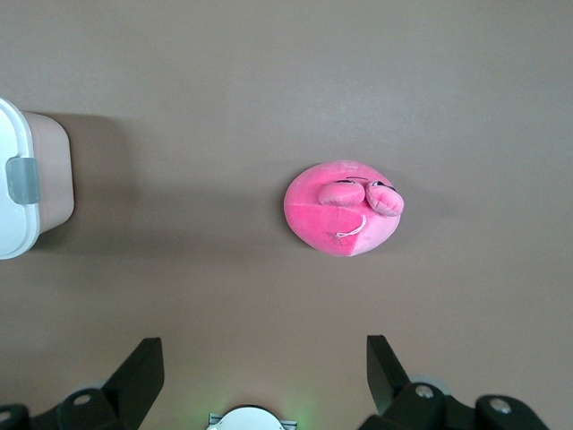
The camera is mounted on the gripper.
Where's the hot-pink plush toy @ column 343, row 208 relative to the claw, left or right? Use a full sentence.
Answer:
From the hand's current position, the hot-pink plush toy @ column 343, row 208 is to the right.
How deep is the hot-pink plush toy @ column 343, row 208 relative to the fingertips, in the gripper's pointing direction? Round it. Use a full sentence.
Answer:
The axial distance from the jaws to the hot-pink plush toy @ column 343, row 208 is 33cm.
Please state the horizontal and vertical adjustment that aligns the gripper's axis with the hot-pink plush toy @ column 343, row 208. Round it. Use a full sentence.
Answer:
Aligning the claw with the hot-pink plush toy @ column 343, row 208 in the gripper's frame takes 9cm to the right and 3cm up.
